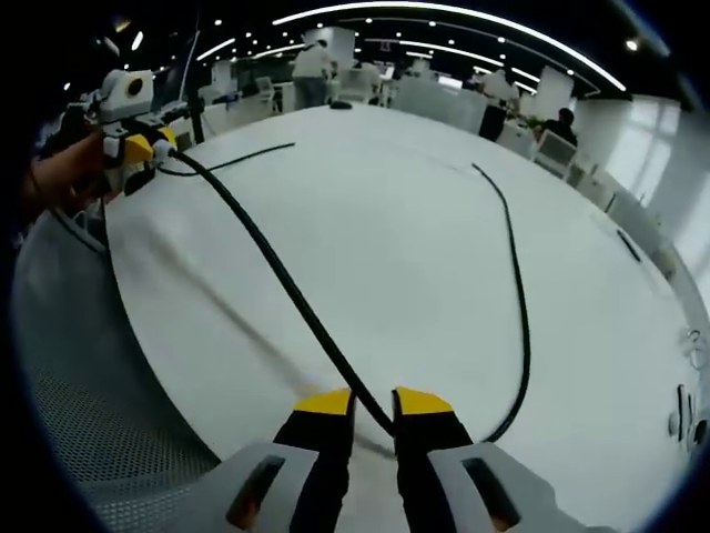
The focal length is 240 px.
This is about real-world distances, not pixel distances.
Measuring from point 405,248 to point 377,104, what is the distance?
135.16 inches

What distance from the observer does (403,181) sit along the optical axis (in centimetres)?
36.2

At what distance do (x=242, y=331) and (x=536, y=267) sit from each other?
35.0 centimetres

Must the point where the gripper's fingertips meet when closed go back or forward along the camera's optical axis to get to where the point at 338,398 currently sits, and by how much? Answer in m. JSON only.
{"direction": "back", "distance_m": 0.036}

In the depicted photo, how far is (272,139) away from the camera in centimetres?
48.6

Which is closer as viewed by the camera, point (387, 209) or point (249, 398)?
point (249, 398)

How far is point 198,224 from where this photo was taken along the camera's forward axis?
0.249 m

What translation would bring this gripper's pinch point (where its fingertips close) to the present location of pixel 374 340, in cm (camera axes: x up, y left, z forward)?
(1.2, -0.3, 5.2)

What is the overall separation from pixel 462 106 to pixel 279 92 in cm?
427.0

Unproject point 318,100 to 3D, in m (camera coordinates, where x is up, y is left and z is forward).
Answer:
(2.687, 0.704, 2.833)

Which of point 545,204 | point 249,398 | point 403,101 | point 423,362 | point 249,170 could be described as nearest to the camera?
point 249,398

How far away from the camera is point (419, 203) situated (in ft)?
1.043

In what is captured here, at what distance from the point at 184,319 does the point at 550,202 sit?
2.424 feet

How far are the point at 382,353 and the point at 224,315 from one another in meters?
0.135

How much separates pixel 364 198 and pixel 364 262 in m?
0.124

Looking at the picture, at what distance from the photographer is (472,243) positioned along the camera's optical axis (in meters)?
0.271

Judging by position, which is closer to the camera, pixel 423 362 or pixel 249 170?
pixel 423 362

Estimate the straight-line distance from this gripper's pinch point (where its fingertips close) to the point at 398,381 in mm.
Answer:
40

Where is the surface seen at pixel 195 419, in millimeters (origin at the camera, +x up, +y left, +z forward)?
(-104, 123, 113)

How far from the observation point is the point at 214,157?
41.2cm

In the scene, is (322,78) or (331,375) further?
(322,78)

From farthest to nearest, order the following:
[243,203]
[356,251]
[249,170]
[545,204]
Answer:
[545,204] > [249,170] > [243,203] > [356,251]

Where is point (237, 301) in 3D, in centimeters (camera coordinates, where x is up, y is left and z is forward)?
(-2.3, 11.2, 18.5)

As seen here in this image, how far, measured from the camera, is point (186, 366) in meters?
0.138

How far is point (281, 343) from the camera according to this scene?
16.6 cm

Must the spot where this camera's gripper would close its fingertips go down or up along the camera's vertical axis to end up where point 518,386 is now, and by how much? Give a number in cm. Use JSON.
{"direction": "down", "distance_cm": 3.4}

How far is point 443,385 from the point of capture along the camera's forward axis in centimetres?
15.6
